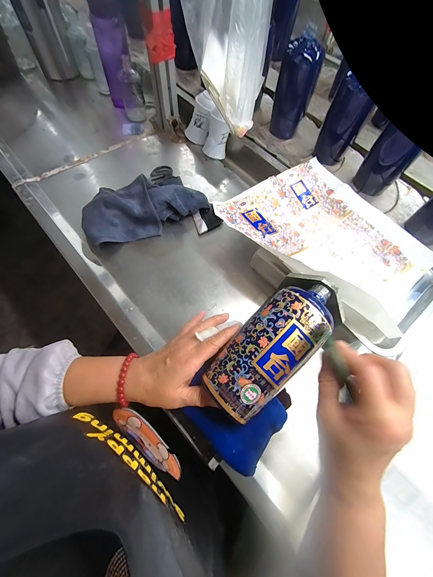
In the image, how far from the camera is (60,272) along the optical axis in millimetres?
1090

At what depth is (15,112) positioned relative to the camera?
25.08 inches

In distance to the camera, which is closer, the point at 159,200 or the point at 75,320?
the point at 159,200

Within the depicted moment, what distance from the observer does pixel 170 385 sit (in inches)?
10.34

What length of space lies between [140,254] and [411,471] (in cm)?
52.6

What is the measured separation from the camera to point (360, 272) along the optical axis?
1.330ft

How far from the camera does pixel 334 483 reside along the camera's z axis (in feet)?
0.595

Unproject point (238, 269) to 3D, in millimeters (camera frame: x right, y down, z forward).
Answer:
(42, -37, 447)

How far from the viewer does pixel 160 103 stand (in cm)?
53.7

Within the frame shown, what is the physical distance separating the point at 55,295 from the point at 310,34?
120.4cm

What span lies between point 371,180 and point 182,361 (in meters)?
0.560

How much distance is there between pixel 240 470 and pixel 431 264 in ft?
1.552

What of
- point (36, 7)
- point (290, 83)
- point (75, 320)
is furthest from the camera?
point (75, 320)

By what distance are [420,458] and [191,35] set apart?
67.2cm

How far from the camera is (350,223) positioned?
455 mm

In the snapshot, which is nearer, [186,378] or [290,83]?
[186,378]

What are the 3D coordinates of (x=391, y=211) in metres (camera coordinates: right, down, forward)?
(0.391, -0.174, 0.513)

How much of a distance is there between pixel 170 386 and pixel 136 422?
0.129m

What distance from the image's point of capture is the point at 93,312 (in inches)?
40.54

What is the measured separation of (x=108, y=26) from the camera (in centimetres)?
51.7

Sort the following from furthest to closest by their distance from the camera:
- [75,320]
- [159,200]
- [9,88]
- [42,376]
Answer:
[75,320] → [9,88] → [159,200] → [42,376]

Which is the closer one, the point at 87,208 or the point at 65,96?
the point at 87,208

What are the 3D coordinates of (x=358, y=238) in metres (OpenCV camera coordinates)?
(0.273, -0.097, 0.440)
